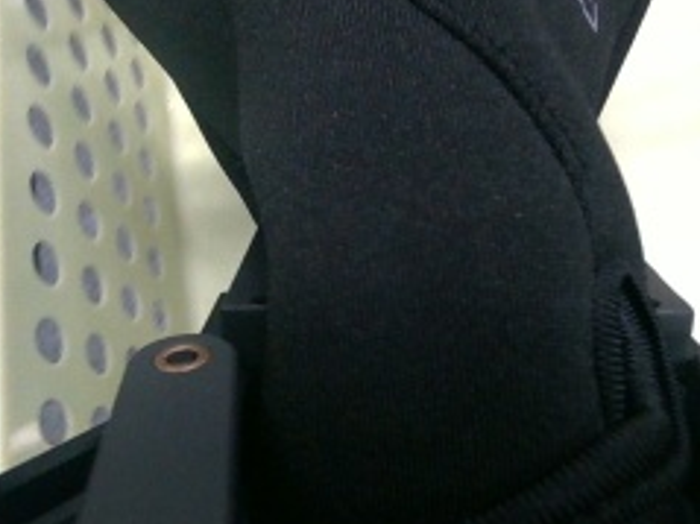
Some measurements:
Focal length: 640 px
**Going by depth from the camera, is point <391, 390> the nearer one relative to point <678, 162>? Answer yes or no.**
yes

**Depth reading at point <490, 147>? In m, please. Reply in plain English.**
0.070 meters or so.

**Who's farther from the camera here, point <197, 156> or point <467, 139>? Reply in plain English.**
Point <197, 156> lies farther out.

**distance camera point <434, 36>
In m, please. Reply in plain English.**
0.073 meters, roughly.

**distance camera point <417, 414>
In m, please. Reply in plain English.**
0.065 meters from the camera.

